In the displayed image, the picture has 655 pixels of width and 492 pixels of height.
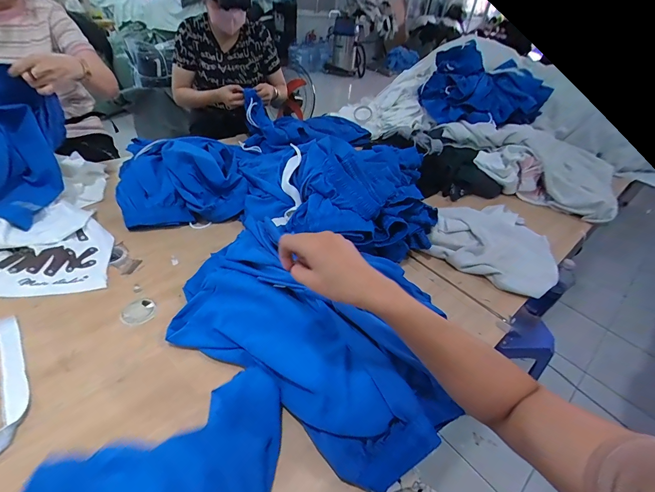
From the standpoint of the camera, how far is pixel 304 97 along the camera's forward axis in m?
1.943

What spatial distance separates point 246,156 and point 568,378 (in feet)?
5.417

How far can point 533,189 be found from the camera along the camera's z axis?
107.6cm

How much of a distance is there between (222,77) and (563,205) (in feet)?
4.296

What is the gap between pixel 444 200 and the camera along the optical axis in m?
1.084

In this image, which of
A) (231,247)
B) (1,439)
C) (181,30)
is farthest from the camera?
(181,30)

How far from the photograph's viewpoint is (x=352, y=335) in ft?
1.567

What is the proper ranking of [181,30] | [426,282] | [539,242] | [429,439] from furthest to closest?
[181,30], [539,242], [426,282], [429,439]

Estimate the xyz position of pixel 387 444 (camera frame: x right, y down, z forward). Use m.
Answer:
(0.080, 0.262, 0.425)

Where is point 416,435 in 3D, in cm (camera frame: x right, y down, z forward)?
(11.2, 24.0, 40.8)

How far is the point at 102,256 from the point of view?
0.736 metres

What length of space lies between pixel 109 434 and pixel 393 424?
0.408m

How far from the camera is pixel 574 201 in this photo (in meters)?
1.057

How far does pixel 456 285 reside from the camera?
0.780 m

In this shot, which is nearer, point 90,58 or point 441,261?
point 441,261

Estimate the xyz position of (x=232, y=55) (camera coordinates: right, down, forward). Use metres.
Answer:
(-0.360, -0.727, 1.229)

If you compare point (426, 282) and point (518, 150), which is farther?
point (518, 150)

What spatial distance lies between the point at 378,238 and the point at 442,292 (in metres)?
0.195

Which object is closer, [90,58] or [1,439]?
[1,439]

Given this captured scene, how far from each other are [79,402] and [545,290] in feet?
3.141

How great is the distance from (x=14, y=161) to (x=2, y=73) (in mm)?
186

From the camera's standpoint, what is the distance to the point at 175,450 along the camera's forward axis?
0.359 meters

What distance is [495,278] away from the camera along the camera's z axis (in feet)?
2.551
